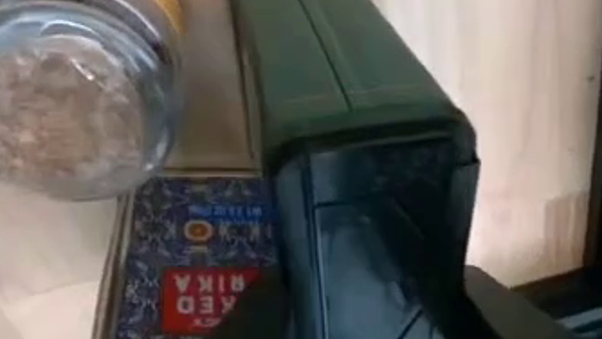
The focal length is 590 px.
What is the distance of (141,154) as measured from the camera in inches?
4.16

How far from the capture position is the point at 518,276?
0.222 meters

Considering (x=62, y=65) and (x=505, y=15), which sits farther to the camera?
(x=505, y=15)

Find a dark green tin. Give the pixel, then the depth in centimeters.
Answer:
(336, 98), 9.2 centimeters

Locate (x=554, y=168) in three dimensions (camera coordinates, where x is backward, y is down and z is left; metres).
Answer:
(-0.194, 0.000, -0.085)

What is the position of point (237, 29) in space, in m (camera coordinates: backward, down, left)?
(-0.141, -0.033, 0.015)

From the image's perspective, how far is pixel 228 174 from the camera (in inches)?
6.48

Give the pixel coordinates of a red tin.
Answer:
(197, 293)

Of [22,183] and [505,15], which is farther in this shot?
[505,15]

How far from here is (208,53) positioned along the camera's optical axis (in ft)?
0.508

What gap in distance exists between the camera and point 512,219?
0.205 metres

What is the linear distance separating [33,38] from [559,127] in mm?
154

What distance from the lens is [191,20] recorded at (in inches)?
5.87

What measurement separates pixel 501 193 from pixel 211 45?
109 mm

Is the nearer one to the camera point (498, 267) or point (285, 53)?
point (285, 53)

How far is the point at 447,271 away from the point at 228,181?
7.9cm

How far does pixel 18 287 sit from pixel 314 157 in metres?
0.151

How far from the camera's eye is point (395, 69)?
9.8 centimetres

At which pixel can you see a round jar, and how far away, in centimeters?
(60, 78), 9.7 centimeters

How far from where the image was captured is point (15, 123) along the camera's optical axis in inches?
3.93
